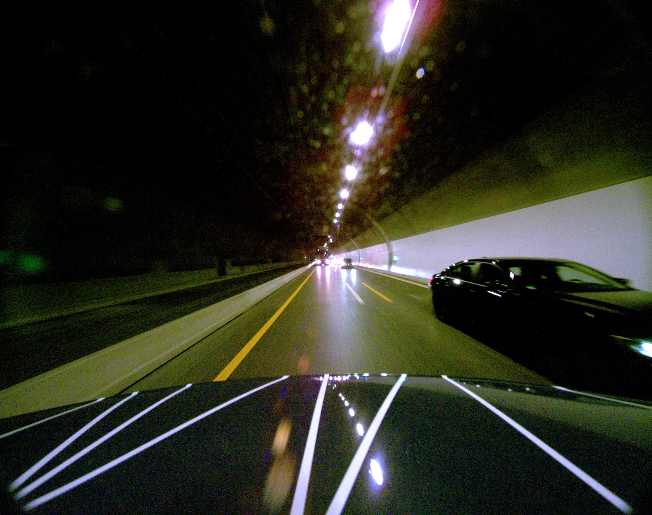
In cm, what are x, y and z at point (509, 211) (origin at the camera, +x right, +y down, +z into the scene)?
(639, -170, 802)

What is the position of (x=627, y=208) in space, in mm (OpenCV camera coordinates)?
(6599, -1143, 5036)

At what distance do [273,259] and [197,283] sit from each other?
2873cm

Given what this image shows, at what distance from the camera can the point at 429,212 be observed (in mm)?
13031

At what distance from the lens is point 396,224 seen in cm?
1899

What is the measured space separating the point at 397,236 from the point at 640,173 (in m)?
15.7

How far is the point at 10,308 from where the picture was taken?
710 cm

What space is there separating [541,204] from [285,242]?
154 feet

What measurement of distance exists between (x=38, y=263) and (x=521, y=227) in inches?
660

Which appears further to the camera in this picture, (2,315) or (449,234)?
(449,234)

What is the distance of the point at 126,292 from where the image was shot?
11.2 meters

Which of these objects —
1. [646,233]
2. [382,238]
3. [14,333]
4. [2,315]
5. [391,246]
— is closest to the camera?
[646,233]

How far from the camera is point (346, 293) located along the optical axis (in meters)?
10.4

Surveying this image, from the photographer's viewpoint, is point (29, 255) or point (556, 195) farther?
point (29, 255)

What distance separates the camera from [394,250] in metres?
22.5

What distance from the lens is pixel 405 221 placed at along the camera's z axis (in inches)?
663

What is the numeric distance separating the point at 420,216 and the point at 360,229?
17.2 meters

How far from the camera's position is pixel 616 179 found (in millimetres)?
5057

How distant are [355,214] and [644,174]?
73.2 feet

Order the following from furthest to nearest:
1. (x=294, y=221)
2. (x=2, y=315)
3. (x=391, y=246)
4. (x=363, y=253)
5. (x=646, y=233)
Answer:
(x=363, y=253) → (x=294, y=221) → (x=391, y=246) → (x=2, y=315) → (x=646, y=233)

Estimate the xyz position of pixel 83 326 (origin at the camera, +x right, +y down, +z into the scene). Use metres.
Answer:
(-6.71, 1.82, 6.30)

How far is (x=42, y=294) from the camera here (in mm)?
7971
